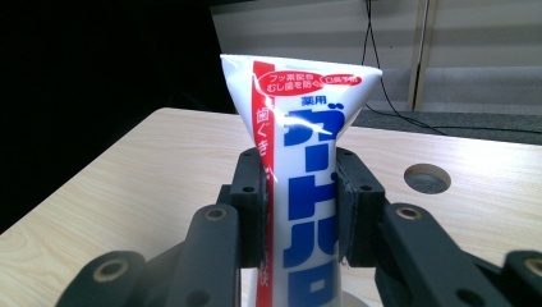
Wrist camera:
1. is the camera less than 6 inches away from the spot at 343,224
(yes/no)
yes
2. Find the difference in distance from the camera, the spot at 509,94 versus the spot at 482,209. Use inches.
about 39.7 inches
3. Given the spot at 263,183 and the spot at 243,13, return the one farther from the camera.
the spot at 243,13
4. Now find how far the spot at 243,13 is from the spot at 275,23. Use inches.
about 7.5 inches
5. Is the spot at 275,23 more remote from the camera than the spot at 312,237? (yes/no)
yes
